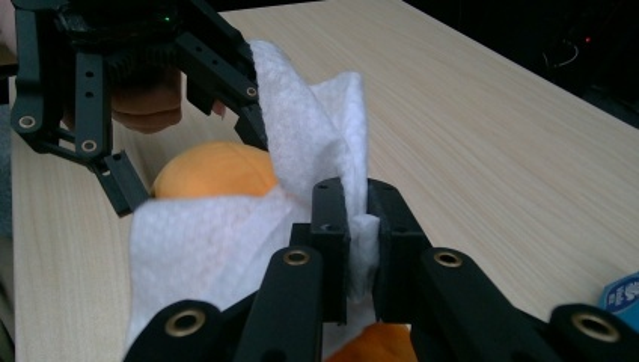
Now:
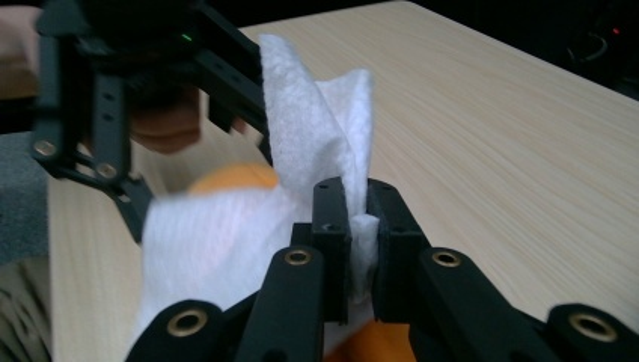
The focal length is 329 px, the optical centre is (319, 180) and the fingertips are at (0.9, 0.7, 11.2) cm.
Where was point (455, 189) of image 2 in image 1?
[426, 184]
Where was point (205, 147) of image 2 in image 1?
[184, 125]
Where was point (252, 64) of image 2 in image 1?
[232, 49]
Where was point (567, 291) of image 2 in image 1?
[522, 284]
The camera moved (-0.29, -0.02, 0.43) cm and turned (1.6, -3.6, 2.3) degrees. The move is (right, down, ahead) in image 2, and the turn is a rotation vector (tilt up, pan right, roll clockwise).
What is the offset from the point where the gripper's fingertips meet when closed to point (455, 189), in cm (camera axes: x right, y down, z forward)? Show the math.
Same point in image 1: (426, 184)
Lens distortion: small
Corrected for the turn = (426, 184) rotated by (-1.6, 3.6, -2.3) degrees = (450, 189)
Parallax in x = 450 - 455 = -5 px, too small to triangulate
Depth by eye ≈ 27.9 cm
Right of the camera ≈ 11.7 cm
Down from the camera ≈ 0.7 cm
Offset = (right, down, depth) - fingertips = (11.7, 0.7, 27.9) - (0.9, 0.7, 11.2) = (10.8, 0.0, 16.7) cm
Between the fingers? no
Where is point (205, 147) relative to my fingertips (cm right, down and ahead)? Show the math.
Same point in image 1: (184, 125)
Lens distortion: small
Corrected for the turn = (184, 125) rotated by (-1.6, 3.6, -2.3) degrees = (206, 140)
Parallax in y = 140 - 147 = -7 px, too small to triangulate
Depth by eye ≈ 30.9 cm
Right of the camera = (x - centre x) * depth / focal length = (205 - 319) * 30.9 / 329 = -10.7 cm
Down from the camera = (y - centre y) * depth / focal length = (147 - 180) * 30.9 / 329 = -3.1 cm
Offset = (right, down, depth) - fingertips = (-10.7, -3.1, 30.9) - (0.9, 0.7, 11.2) = (-11.6, -3.8, 19.7) cm
Between the fingers? no
